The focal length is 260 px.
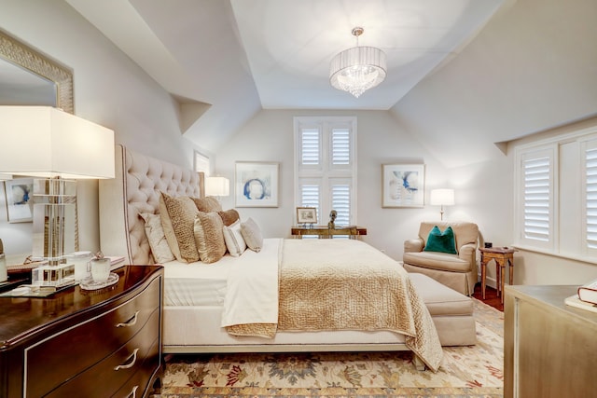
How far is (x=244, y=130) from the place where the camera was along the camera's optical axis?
4.55 meters

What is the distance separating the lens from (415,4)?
80.4 inches

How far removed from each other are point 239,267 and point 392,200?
346 centimetres

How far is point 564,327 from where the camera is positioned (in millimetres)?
906

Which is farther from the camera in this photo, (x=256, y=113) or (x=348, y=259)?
(x=256, y=113)

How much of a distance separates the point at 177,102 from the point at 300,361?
293cm

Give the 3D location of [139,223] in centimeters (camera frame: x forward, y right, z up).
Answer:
(200, -122, -19)

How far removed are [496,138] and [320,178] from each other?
2534mm

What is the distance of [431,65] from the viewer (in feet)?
10.0

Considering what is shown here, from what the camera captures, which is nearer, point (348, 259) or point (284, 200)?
point (348, 259)

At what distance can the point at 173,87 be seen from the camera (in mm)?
2680

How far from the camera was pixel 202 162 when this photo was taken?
12.9ft

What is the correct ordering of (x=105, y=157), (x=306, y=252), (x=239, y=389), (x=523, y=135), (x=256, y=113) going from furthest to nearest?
(x=256, y=113) → (x=523, y=135) → (x=306, y=252) → (x=239, y=389) → (x=105, y=157)

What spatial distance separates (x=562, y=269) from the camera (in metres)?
2.71

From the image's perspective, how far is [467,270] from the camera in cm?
321

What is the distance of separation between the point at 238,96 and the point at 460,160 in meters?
3.55

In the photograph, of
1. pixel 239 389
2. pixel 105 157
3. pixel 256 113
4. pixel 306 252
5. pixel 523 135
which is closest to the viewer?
pixel 105 157

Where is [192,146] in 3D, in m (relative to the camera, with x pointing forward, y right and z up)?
(3.52, -1.42, 0.70)

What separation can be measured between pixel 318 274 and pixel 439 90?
2.97m

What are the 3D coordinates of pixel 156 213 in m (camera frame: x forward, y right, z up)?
(2.25, -1.22, -0.13)

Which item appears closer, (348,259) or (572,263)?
(348,259)

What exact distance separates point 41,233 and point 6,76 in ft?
2.43

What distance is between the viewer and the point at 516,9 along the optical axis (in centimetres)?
209
